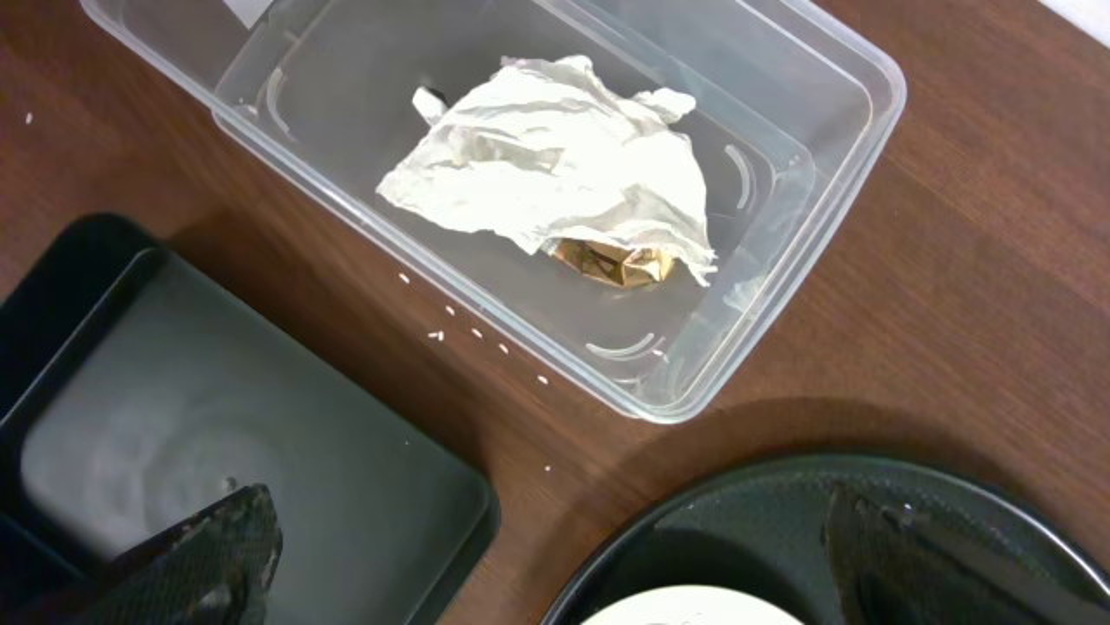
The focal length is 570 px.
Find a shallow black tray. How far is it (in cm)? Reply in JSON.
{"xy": [731, 535], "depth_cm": 31.1}
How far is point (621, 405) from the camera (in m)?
0.31
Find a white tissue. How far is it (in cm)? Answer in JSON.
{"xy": [548, 162], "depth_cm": 29.2}
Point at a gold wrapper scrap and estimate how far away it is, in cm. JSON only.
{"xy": [621, 268], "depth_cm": 29.9}
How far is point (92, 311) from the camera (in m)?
0.32
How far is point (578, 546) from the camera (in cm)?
31.3
